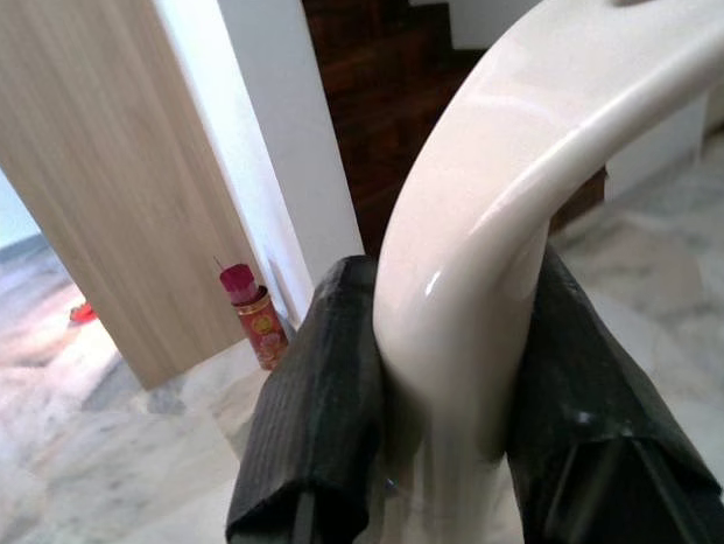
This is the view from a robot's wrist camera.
I need to know which is nearer the camera, the spot at pixel (x=424, y=371) or the spot at pixel (x=233, y=65).
=> The spot at pixel (x=424, y=371).
Checking: how far is the spot at pixel (x=63, y=103) from my camera right now in m?
=> 0.978 m.
Of the spot at pixel (x=48, y=145) and the spot at pixel (x=273, y=348), which lies nearer to the camera?
=> The spot at pixel (x=48, y=145).
